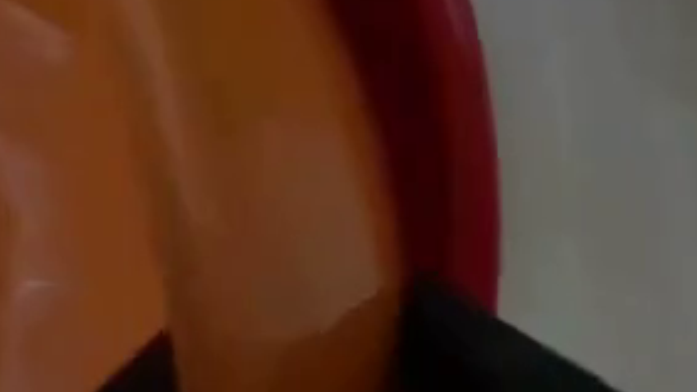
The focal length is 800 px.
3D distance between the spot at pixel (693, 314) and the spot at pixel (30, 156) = 17.1 centimetres
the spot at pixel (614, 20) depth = 21.7 centimetres
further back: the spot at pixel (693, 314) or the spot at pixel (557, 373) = The spot at pixel (693, 314)
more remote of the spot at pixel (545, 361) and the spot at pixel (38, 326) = The spot at pixel (38, 326)
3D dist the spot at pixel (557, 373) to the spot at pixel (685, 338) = 15.9 centimetres
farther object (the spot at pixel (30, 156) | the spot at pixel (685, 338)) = The spot at pixel (685, 338)
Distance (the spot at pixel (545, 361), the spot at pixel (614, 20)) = 15.6 centimetres
